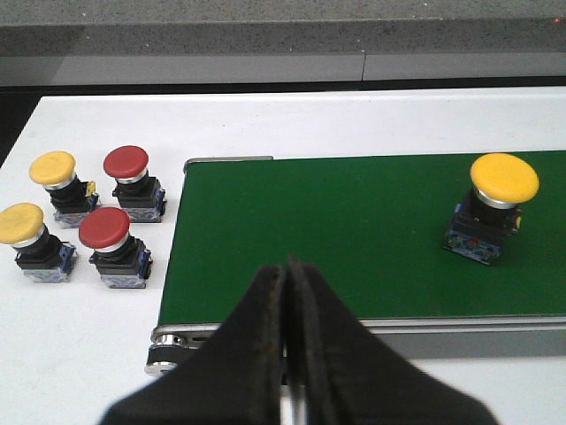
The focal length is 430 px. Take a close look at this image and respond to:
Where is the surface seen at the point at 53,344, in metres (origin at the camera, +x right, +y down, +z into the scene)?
(-0.184, 0.121, 0.350)

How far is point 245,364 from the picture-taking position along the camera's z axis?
69 millimetres

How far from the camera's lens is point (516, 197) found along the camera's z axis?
10.47 inches

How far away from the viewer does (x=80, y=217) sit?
1.353ft

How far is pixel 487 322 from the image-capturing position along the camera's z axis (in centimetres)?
28.6

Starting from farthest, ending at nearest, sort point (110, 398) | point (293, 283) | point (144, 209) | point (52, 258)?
point (144, 209), point (52, 258), point (110, 398), point (293, 283)

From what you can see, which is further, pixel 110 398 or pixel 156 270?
pixel 156 270

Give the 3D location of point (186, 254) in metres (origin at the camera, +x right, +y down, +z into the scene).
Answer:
(-0.073, 0.046, 0.322)

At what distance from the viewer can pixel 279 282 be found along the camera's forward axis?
0.106 meters

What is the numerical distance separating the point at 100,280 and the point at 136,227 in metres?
0.061

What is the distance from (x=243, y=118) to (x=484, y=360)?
354 mm

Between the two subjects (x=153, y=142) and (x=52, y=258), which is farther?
(x=153, y=142)

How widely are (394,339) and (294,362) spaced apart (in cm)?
23.1

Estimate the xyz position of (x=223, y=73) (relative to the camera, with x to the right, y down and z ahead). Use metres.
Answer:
(-0.076, -0.150, 0.545)

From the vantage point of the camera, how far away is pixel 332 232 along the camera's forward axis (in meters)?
0.331

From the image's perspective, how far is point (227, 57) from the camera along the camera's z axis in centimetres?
52.4

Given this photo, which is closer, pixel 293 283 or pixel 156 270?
pixel 293 283

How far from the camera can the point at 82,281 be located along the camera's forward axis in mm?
386

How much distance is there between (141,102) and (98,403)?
0.356 m

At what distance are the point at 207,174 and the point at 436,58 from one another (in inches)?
12.80

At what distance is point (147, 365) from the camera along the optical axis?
0.273 m

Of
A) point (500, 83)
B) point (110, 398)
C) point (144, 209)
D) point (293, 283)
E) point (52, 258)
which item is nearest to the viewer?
point (293, 283)

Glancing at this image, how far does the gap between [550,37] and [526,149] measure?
133 millimetres
